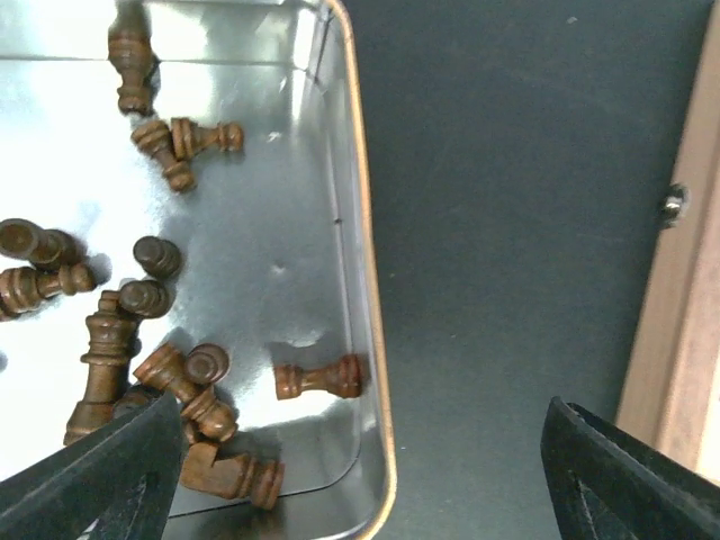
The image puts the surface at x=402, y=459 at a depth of 7.5 inches.
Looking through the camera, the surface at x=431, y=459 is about 7.6 inches away.
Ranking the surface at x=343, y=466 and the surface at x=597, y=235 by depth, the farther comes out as the surface at x=597, y=235.
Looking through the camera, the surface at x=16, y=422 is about 6.2 inches away.
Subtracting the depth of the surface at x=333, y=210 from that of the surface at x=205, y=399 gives -1.2 inches.
